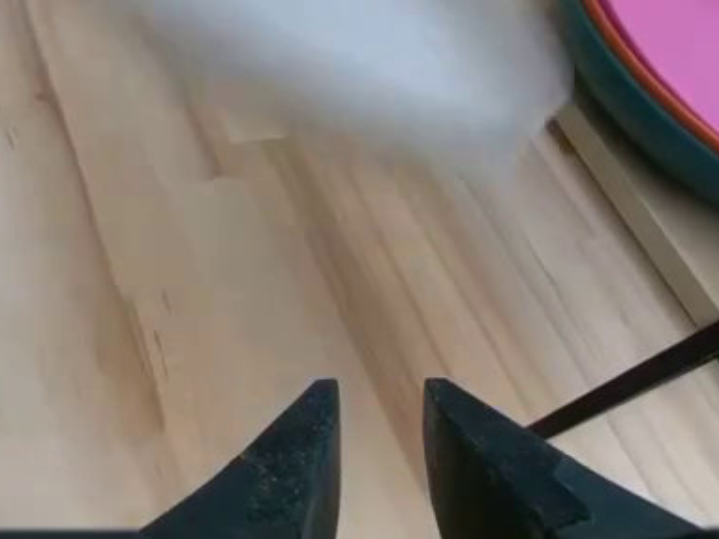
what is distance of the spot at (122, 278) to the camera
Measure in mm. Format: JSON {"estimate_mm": 311}
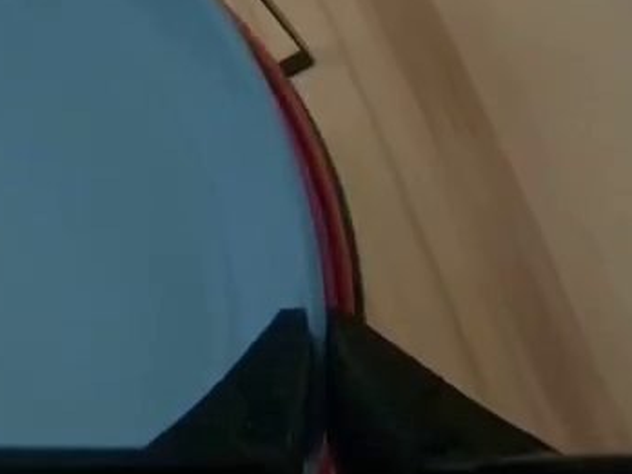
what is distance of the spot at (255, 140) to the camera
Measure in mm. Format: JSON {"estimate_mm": 112}
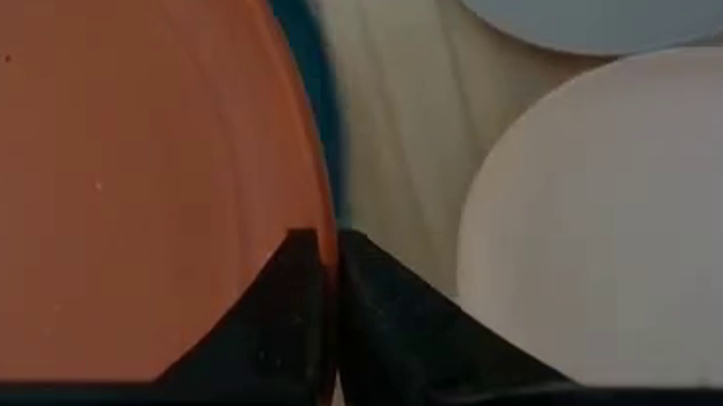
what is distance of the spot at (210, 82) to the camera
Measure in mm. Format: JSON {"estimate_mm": 111}
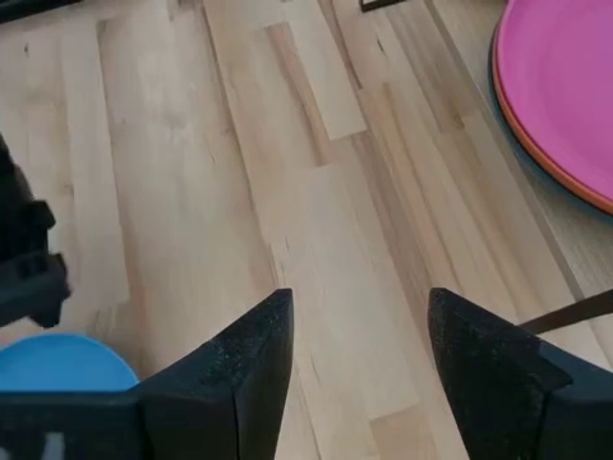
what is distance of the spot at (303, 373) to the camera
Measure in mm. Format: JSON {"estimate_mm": 366}
